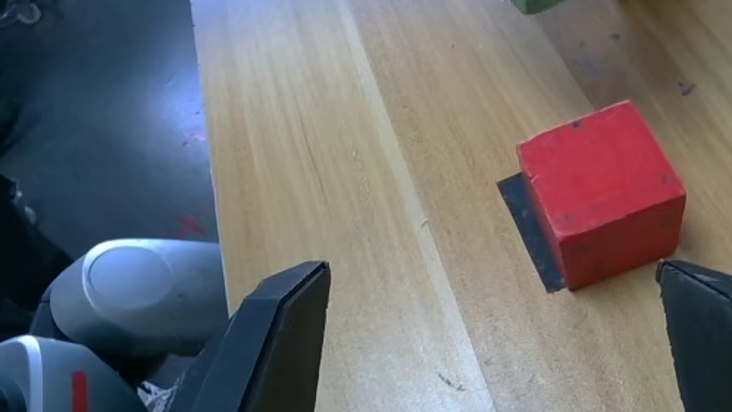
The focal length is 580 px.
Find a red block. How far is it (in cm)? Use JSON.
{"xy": [606, 190], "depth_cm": 17.9}
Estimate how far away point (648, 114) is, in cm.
23.6
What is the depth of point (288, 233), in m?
0.257
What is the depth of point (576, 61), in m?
0.260
